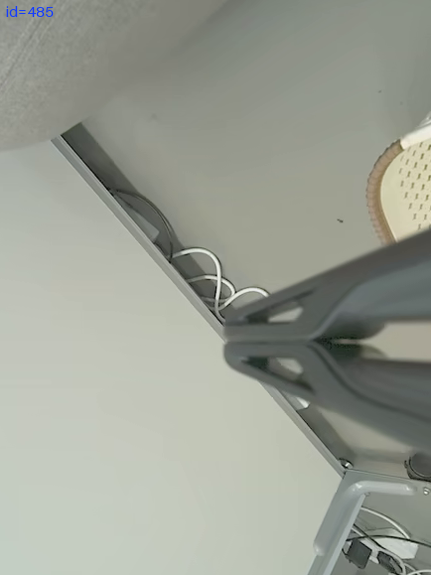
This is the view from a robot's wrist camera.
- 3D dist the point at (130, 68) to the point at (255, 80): 27.3 centimeters
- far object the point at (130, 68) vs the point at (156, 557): the point at (156, 557)
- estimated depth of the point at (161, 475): 75.9 centimeters
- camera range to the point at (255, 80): 60.3 centimeters
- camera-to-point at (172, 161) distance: 76.7 centimeters
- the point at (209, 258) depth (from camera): 87.7 centimeters
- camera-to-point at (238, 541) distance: 82.1 centimeters
